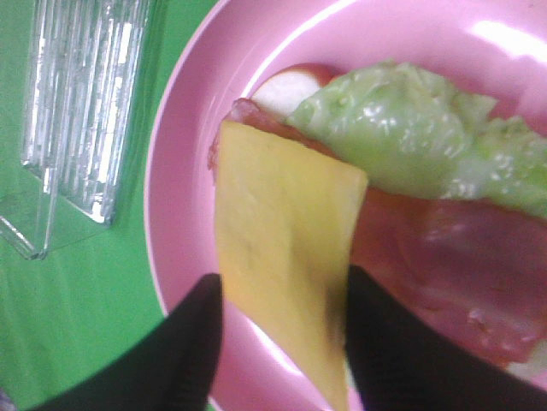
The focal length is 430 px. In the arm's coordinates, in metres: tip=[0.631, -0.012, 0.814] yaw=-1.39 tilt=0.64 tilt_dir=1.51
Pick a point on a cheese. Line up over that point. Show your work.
Cheese: at (278, 257)
Spot straight below the gripper: (298, 285)
Offset right in the image ≈ -0.012 m
Offset up in the image ≈ 0.004 m
Image right, in the arm's axes = (cos(yaw), sin(yaw)) = (cos(-1.39), sin(-1.39)) = (0.180, -0.984)
Image up, in the arm's axes = (-sin(yaw), cos(yaw)) = (0.984, 0.180)
Move = offset right * image right + offset up * image up = -0.012 * (0.180, -0.984) + 0.004 * (0.984, 0.180) = (0.002, 0.013) m
Goal = tip + move = (0.631, -0.012) + (0.002, 0.013) = (0.633, 0.001) m
Distance to move = sqrt(0.002^2 + 0.013^2) = 0.013 m
Lined up before moving (within 0.02 m)? 0.013 < 0.02, so yes
